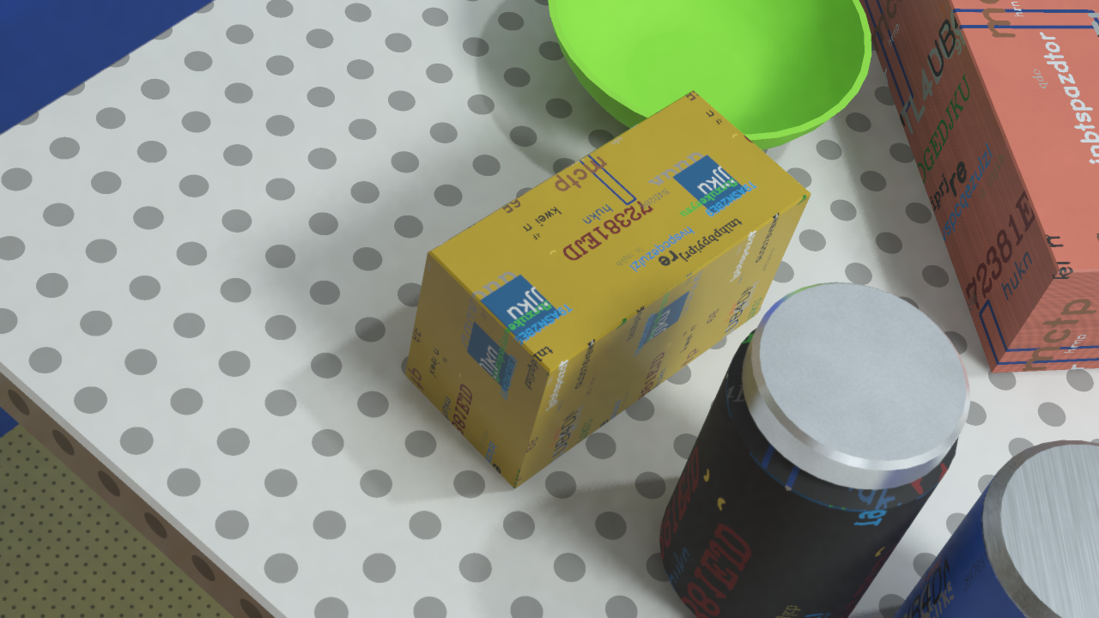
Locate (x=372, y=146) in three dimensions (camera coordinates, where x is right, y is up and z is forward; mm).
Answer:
(-71, 65, 707)

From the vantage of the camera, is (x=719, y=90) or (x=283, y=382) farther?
(x=719, y=90)

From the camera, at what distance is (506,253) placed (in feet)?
1.935

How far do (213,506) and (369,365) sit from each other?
81 mm

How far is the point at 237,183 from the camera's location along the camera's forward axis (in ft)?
2.245

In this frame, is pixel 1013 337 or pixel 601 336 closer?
pixel 601 336

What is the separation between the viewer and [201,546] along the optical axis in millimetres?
592

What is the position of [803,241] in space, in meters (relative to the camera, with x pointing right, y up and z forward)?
(0.103, 0.027, 0.715)

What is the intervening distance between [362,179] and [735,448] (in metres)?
0.226

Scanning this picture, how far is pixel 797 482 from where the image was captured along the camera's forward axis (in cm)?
52.2

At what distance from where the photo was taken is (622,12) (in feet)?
2.505

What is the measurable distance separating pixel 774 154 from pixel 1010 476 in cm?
24.6

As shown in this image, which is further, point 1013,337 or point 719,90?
point 719,90

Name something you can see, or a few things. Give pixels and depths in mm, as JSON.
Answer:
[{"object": "bowl", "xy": [719, 58], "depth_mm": 764}]

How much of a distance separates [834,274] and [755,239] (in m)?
0.096

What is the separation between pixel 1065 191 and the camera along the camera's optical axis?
0.663 metres

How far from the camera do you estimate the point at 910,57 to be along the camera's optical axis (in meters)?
0.753

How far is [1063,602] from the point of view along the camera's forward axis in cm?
50.5
